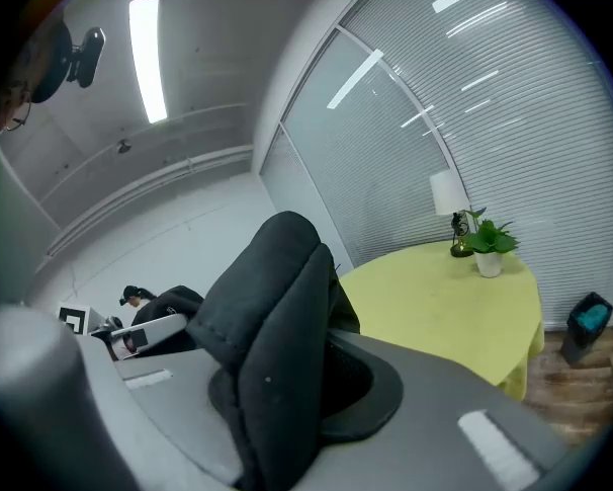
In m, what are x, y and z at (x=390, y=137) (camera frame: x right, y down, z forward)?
(0.529, -0.689, 0.775)

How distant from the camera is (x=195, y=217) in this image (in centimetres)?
216.8

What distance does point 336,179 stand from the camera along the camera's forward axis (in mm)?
1282

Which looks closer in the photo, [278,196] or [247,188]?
[278,196]

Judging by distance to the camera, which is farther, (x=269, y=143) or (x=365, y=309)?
(x=269, y=143)

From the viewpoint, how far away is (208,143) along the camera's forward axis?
2.10 m

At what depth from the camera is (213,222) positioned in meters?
2.27

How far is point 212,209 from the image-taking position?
229.8 cm

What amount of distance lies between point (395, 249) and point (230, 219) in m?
2.39

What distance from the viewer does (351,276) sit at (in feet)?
3.38

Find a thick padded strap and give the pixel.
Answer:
(274, 282)

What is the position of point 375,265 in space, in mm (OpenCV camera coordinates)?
(481, 140, 998)

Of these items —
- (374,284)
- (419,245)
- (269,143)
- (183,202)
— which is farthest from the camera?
(183,202)

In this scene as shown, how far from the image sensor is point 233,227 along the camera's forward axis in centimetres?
237.3

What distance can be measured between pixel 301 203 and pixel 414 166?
131.5 centimetres

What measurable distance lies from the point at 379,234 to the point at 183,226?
2.72 metres

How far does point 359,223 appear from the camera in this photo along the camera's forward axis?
128.8 cm

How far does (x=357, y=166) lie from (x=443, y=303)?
1.05 meters
